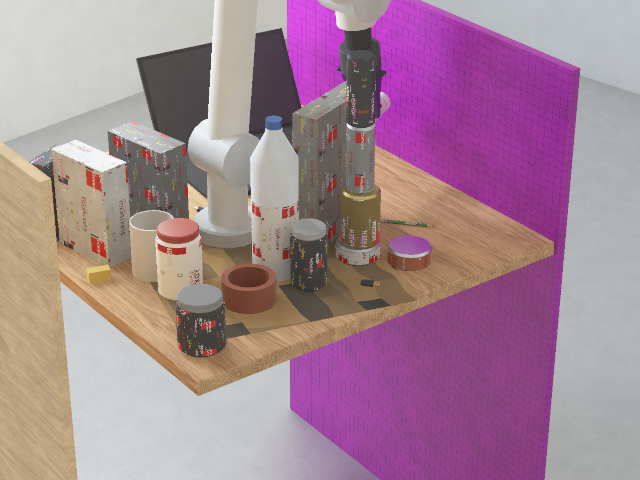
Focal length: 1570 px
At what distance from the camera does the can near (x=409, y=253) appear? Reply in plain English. It's roughly 294 cm from the lens.
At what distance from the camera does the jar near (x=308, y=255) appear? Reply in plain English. It's roughly 284 cm from the lens.
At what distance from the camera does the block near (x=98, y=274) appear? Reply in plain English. It's roughly 291 cm from the lens.
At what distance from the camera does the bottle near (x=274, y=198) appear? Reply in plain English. It's roughly 284 cm from the lens.
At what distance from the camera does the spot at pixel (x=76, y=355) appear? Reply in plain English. It's roughly 434 cm from the lens.
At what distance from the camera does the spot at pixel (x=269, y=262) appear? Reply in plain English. It's roughly 290 cm from the lens.
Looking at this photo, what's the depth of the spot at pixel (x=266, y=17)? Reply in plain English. It's roughly 634 cm from the lens.
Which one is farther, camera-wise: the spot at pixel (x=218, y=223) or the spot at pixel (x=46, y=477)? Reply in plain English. The spot at pixel (x=218, y=223) lies farther out.
